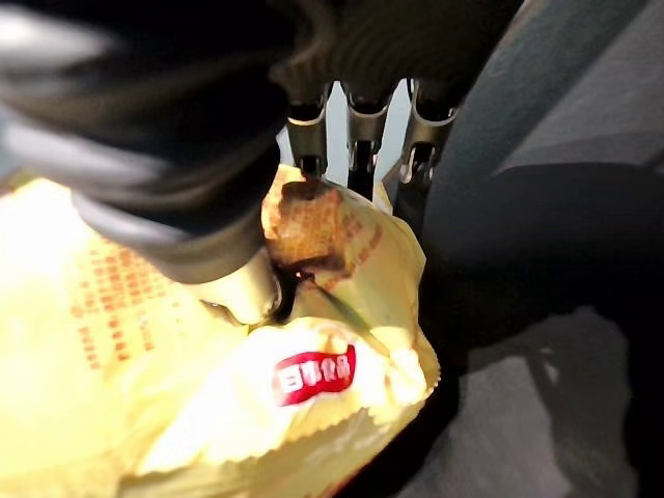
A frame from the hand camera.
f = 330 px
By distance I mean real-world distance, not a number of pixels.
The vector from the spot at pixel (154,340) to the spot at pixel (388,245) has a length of 8 cm.
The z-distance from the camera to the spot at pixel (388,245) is 11 cm.
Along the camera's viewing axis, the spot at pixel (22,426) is 9 cm out.
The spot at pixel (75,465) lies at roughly 9 cm from the camera.
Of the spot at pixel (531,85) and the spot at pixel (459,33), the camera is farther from the spot at pixel (531,85).
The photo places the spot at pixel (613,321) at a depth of 10 cm.
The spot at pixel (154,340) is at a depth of 9 cm.
